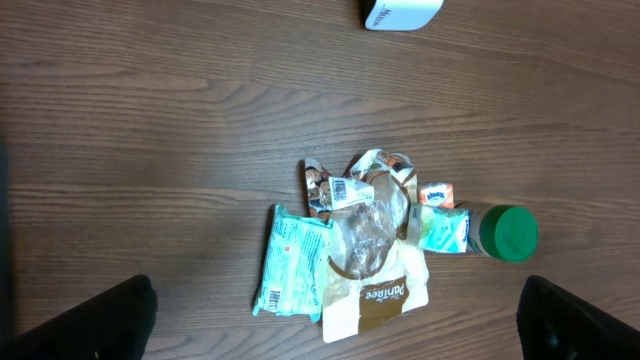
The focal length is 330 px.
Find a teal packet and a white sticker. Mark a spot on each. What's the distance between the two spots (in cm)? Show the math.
Teal packet: pixel (290, 295), depth ~ 36.3 cm
White sticker: pixel (352, 191), depth ~ 36.4 cm
Gap in the image plane ~ 13.6 cm
Depth gap = 36.4 - 36.3 = 0.1 cm
Straight-line distance = sqrt(gap in the image plane**2 + depth gap**2) = sqrt(13.6**2 + 0.1**2) = 13.6 cm
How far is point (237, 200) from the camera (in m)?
0.369
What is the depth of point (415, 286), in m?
0.420
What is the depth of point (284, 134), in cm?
38.5
